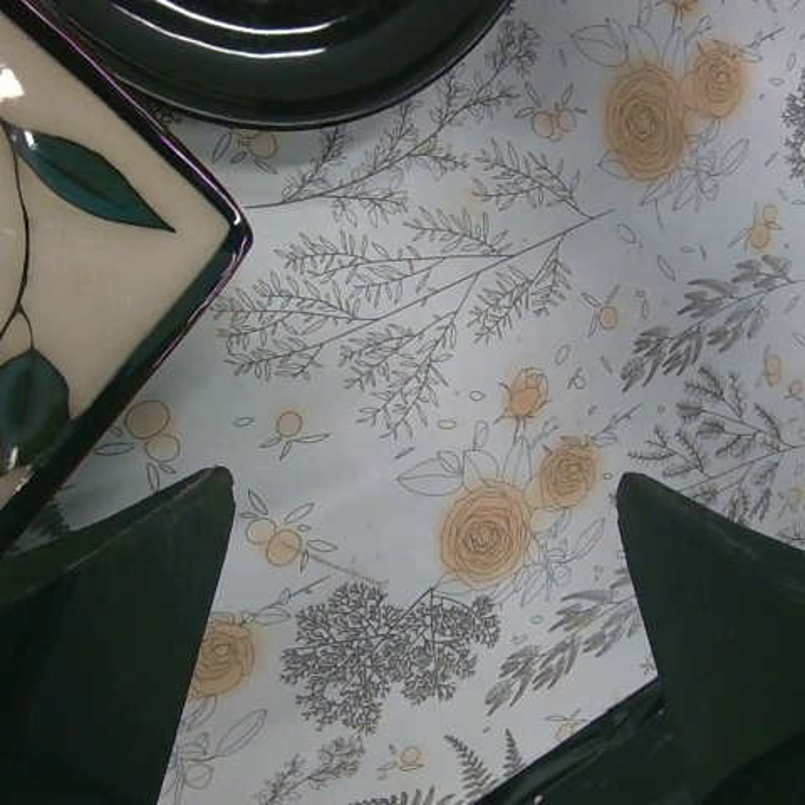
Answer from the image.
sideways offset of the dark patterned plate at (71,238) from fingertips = left by 84 mm
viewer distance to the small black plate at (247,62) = 176 mm
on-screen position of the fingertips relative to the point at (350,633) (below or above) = above
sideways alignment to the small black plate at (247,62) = left by 48 mm
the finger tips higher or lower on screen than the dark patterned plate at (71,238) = lower
